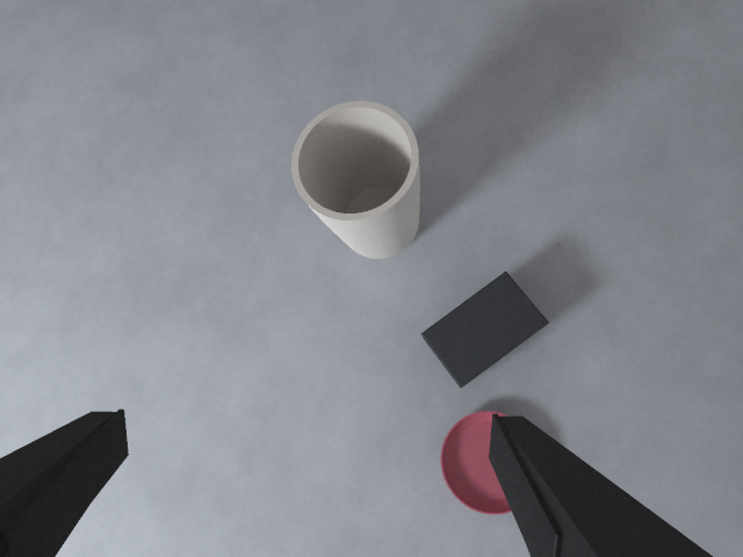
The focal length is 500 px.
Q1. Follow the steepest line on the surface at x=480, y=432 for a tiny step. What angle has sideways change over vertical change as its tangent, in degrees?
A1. 90°

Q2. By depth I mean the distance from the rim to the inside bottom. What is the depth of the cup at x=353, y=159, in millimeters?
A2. 115 millimetres

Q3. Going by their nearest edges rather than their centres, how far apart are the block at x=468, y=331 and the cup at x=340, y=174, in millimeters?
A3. 67 millimetres

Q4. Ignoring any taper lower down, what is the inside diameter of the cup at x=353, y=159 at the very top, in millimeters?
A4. 73 millimetres

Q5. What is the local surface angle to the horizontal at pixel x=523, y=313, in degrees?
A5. 0°

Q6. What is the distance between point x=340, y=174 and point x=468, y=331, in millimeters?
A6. 157 millimetres

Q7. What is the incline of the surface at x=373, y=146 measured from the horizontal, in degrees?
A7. 87°

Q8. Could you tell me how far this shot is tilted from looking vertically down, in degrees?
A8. 16°

